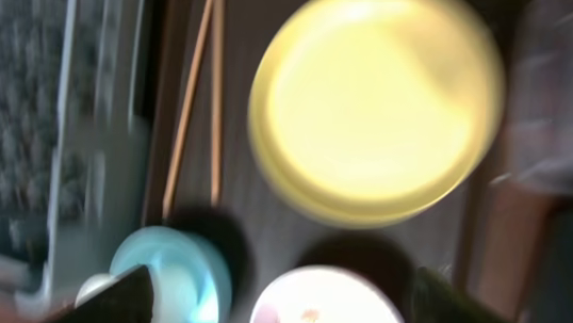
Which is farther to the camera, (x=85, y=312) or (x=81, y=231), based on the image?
(x=81, y=231)

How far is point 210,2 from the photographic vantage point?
33.5cm

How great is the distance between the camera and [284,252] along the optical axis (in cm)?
30.7

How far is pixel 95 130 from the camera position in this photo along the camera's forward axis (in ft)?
0.982

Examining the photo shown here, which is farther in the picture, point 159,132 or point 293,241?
point 159,132

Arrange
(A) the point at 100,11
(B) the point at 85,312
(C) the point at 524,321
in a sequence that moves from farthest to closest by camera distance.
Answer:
1. (A) the point at 100,11
2. (C) the point at 524,321
3. (B) the point at 85,312

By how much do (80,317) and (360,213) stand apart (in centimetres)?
23.2

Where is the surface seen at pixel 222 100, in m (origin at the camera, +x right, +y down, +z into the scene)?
(-0.062, -0.058, 0.331)

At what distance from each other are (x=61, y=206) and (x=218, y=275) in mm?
142

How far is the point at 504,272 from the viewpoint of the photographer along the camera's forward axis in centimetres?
25.0

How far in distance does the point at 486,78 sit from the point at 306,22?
14.3cm

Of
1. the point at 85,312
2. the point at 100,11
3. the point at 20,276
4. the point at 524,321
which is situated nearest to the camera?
the point at 85,312

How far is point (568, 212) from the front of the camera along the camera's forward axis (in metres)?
0.239

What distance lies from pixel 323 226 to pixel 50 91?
0.351 m

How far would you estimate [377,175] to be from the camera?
0.918 feet

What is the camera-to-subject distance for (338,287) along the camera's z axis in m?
0.271

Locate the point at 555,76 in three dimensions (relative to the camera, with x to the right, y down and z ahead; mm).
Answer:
(185, -58, 241)

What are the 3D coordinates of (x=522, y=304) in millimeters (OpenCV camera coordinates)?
(168, 102, 246)

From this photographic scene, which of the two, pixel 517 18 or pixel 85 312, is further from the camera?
pixel 517 18

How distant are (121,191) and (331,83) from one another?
222mm

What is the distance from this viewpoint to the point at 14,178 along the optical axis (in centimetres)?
41.0

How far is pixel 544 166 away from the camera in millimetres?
243

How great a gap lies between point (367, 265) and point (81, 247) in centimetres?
24.8
